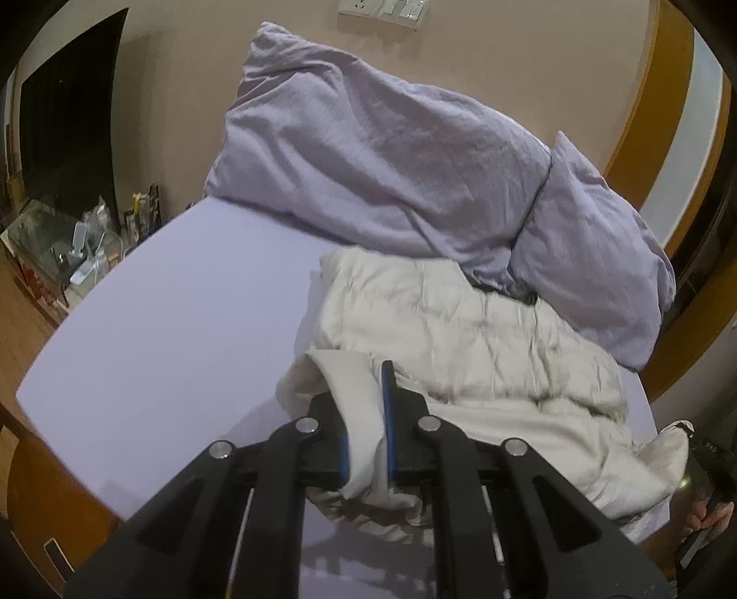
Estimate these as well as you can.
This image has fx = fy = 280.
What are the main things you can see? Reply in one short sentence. I can see a bed with a pale lilac sheet, lilac-grey pillows, a cream padded item held in a black gripper, and a cluttered glass-topped surface at the left.
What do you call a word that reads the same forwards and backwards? A palindrome
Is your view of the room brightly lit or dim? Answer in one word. Dim
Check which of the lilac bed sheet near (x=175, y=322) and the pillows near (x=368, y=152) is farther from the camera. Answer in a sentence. Of the lilac bed sheet near (x=175, y=322) and the pillows near (x=368, y=152), the one with the larger depth is the pillows.
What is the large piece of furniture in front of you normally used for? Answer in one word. Sleeping
